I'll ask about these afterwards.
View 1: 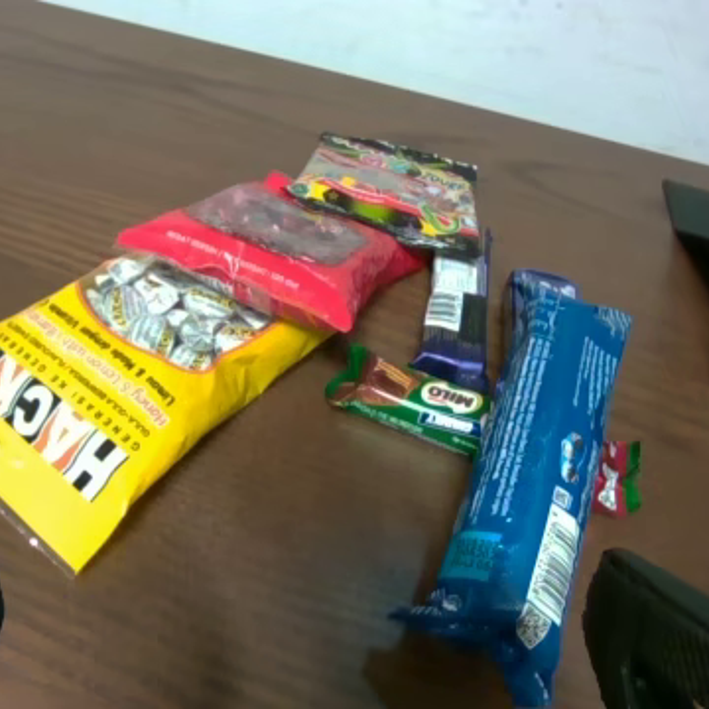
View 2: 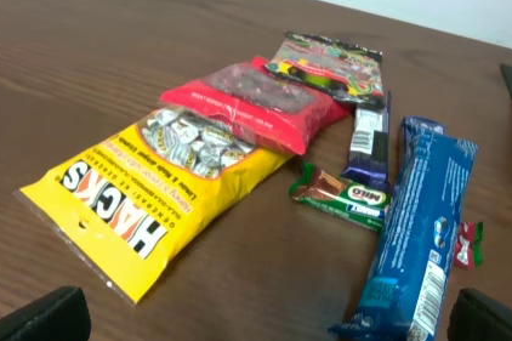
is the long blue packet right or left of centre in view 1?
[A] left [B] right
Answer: B
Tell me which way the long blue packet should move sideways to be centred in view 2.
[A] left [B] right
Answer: A
